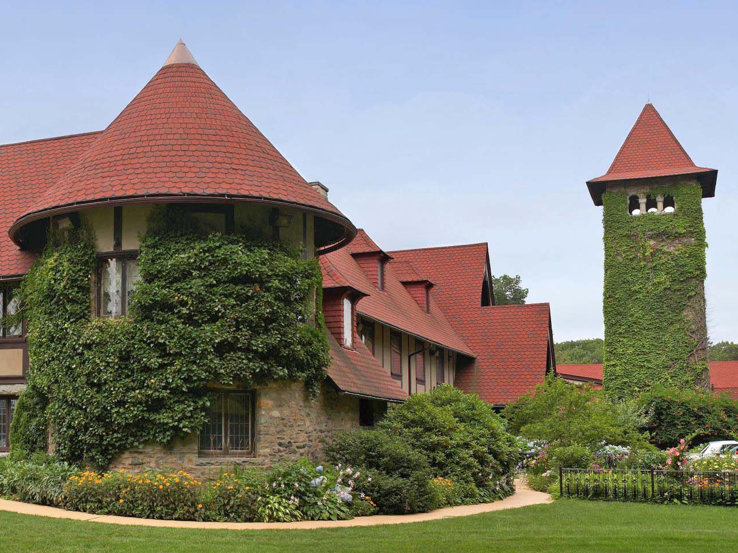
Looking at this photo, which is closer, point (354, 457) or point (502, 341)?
point (354, 457)

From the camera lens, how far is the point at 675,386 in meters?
34.7

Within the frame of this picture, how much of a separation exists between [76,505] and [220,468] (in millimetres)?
2461

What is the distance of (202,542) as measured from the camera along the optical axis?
12.4 metres

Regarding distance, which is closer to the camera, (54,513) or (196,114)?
(54,513)

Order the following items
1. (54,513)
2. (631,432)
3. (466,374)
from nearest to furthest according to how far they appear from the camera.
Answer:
(54,513)
(631,432)
(466,374)

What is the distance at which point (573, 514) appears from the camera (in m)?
16.3

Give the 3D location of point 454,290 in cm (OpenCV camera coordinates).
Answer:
(351, 56, 3824)

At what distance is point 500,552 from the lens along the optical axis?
1202 cm

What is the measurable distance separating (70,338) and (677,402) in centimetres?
2317

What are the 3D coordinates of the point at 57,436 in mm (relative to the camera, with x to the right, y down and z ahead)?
(-5744, 2960, 17604)

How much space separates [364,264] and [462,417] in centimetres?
931

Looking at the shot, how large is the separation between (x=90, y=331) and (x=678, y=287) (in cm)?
2494

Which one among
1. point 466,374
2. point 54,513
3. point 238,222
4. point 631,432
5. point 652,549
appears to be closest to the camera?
point 652,549

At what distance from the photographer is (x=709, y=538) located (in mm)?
13089

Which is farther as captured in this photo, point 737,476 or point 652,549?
point 737,476

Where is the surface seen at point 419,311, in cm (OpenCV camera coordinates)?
(177, 123, 3286)

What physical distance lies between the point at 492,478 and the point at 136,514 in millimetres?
8437

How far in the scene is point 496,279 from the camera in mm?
72739

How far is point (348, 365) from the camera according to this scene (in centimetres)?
2089

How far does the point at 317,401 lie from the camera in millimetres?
18571

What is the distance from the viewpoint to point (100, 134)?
2247 cm

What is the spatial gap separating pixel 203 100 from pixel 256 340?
557cm
